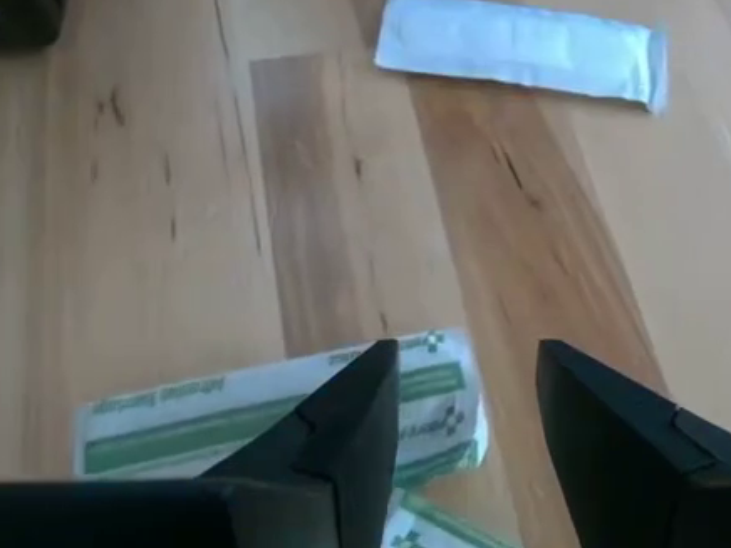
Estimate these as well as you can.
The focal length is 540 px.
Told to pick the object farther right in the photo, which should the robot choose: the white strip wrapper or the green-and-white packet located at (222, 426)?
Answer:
The white strip wrapper
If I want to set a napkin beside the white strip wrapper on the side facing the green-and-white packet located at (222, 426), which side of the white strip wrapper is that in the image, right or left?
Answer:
Left
